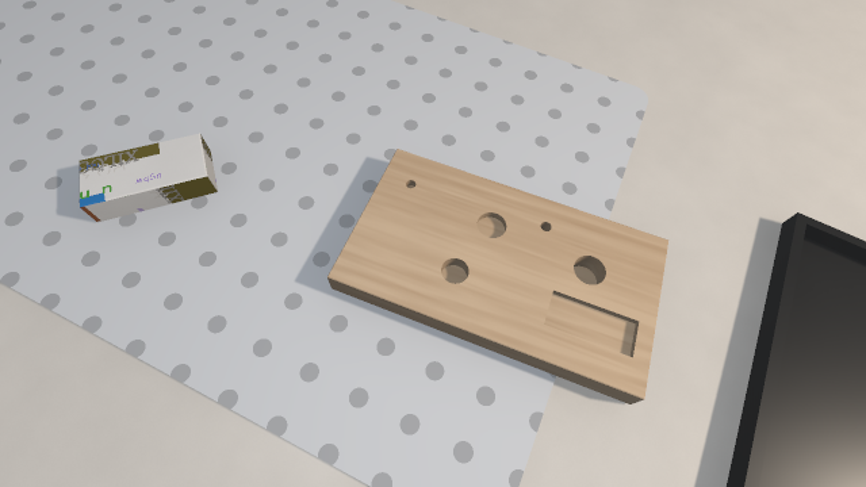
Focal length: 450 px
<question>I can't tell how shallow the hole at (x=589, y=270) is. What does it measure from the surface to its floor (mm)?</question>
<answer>15</answer>
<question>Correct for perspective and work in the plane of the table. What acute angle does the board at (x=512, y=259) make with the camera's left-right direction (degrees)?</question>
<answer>21</answer>
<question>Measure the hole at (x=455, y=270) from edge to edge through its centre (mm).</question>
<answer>16</answer>
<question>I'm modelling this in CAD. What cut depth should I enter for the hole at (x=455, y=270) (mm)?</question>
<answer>10</answer>
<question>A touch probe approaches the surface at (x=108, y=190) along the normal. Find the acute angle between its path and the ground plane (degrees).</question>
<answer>90</answer>
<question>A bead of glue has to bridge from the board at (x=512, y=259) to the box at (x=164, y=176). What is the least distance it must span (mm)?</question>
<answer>98</answer>
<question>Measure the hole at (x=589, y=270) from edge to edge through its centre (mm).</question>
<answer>19</answer>
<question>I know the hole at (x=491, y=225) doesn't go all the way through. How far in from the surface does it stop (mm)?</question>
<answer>5</answer>
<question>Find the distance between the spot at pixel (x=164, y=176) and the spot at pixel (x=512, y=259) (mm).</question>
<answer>215</answer>
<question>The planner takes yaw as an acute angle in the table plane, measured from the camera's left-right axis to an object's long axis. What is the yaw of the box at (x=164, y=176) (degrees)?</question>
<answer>20</answer>
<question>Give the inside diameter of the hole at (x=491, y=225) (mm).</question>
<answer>18</answer>
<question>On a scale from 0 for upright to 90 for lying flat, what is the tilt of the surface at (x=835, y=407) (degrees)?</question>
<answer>90</answer>
